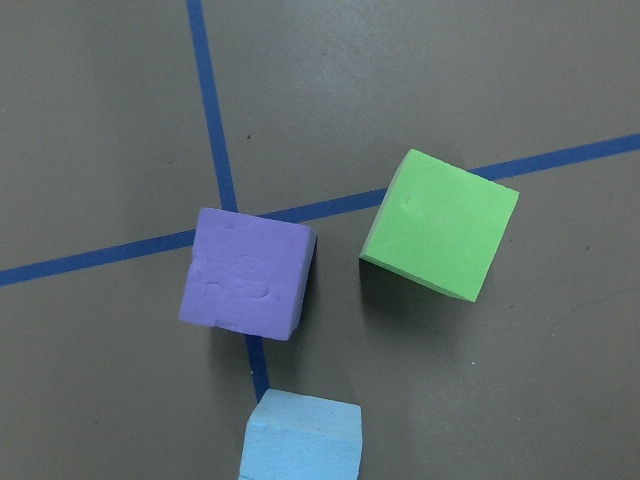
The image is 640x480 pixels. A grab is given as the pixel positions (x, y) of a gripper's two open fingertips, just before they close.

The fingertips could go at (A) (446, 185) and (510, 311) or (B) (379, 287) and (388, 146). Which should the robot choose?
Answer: B

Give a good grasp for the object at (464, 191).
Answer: [[359, 200], [497, 258]]

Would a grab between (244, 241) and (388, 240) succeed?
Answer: No

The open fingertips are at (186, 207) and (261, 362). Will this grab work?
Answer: Yes

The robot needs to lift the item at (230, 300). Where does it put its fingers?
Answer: [[186, 259], [327, 286]]

